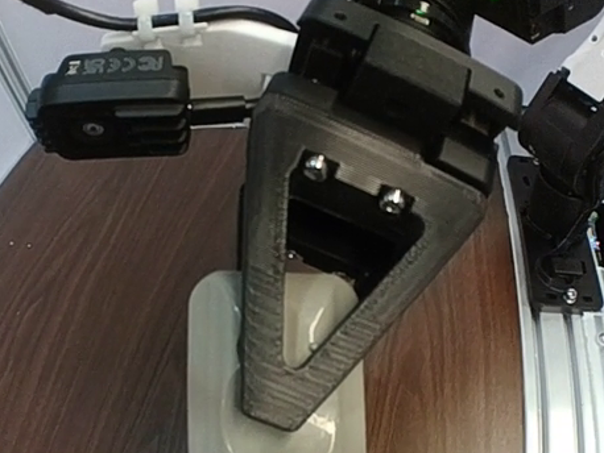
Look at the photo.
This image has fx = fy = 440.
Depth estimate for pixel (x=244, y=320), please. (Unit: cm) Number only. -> 10.3
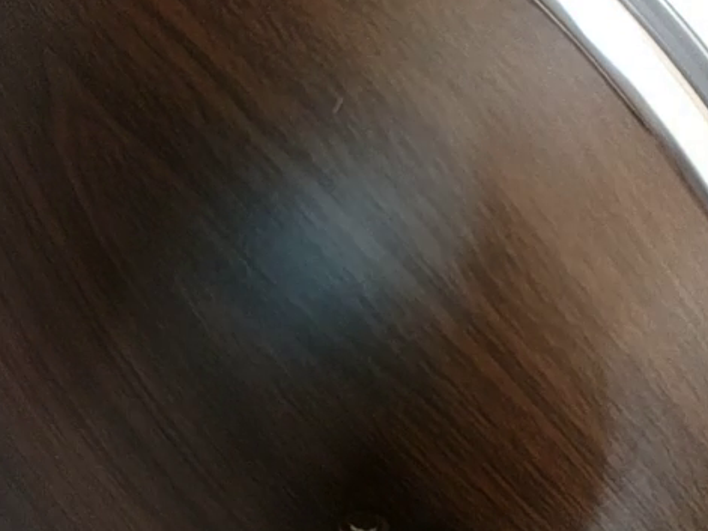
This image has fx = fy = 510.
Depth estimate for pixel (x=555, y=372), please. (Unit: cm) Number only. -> 8.6
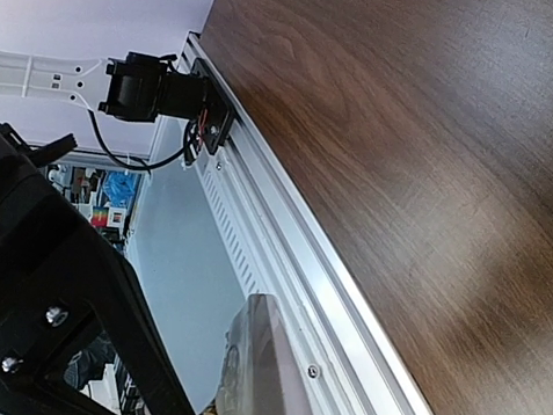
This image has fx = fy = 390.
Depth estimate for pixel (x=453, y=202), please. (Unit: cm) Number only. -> 20.7
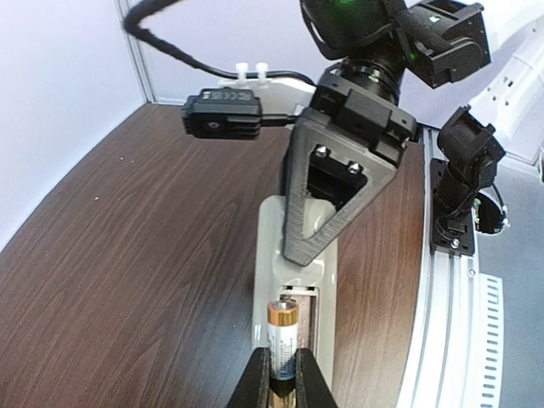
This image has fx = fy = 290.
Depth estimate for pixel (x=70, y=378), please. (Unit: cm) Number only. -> 25.0
